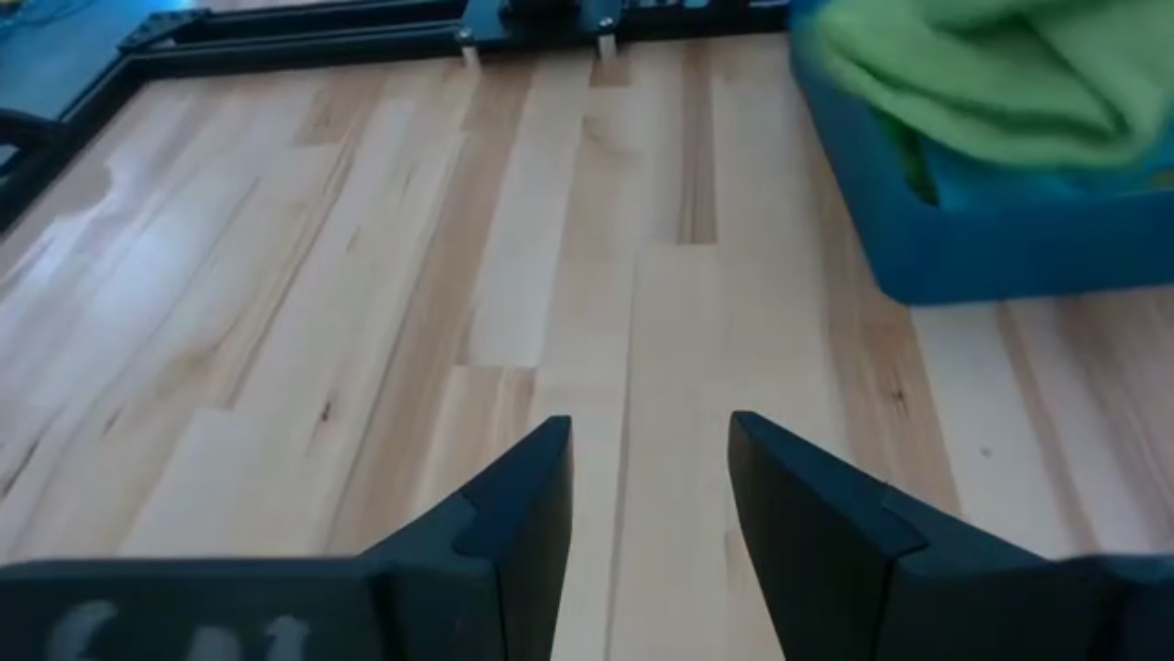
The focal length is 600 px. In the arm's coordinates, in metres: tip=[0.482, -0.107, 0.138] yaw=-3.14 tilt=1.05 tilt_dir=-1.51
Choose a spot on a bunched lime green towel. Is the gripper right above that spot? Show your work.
Bunched lime green towel: pixel (973, 76)
Spot straight below the gripper: (661, 631)
Error right in the image ≈ 0.157 m
Error up in the image ≈ 0.207 m
Image right, in the arm's axes = (cos(yaw), sin(yaw)) = (cos(-3.14), sin(-3.14)) = (-1.000, -0.002)
Image up, in the arm's axes = (-sin(yaw), cos(yaw)) = (0.002, -1.000)
Move = error right × image right + error up × image up = 0.157 × (-1.000, -0.002) + 0.207 × (0.002, -1.000) = (-0.157, -0.207) m
Goal = tip + move = (0.482, -0.107) + (-0.157, -0.207) = (0.325, -0.314) m
Length of the move = √((-0.157)² + (-0.207)²) = 0.260 m
Lined up (within 0.02 m)? 0.260 ≥ 0.02, so no
